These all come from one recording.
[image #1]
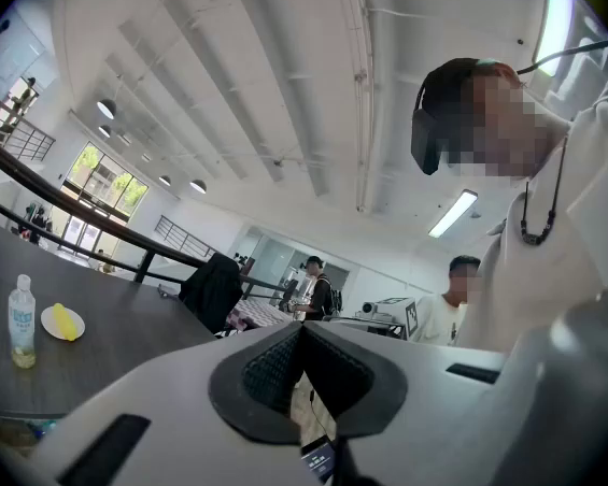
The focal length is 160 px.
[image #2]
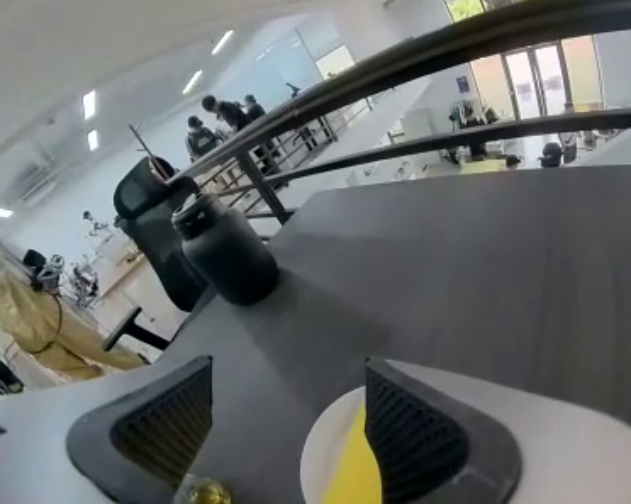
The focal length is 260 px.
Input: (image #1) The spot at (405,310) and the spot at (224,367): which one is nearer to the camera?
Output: the spot at (224,367)
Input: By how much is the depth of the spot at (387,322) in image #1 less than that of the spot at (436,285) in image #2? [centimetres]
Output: 7.5 centimeters
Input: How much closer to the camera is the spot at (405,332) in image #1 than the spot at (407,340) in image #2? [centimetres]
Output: 6.0 centimeters
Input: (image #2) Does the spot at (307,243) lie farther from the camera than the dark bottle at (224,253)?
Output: yes
